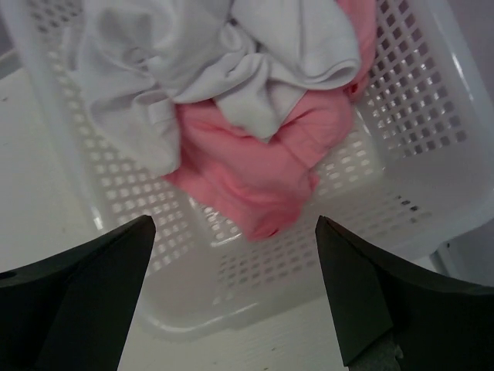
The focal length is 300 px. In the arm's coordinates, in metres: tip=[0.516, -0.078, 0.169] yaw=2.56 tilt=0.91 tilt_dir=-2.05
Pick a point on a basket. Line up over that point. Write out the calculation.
Basket: at (407, 182)
Where the gripper would land: (257, 210)
Gap right in the image: about 0.123 m
Gap up in the image: about 0.026 m
Image right, in the arm's axes = (cos(yaw), sin(yaw)) = (cos(2.56), sin(2.56)) = (-0.836, 0.549)
Image up, in the arm's axes = (-sin(yaw), cos(yaw)) = (-0.549, -0.836)
Move = gap right * image right + gap up * image up = 0.123 * (-0.836, 0.549) + 0.026 * (-0.549, -0.836) = (-0.117, 0.046) m
Target = tip + move = (0.516, -0.078) + (-0.117, 0.046) = (0.399, -0.032) m
Length of the move = sqrt((-0.117)^2 + 0.046^2) = 0.126 m
Lined up to begin with (within 0.02 m)? 0.126 >= 0.02, so no
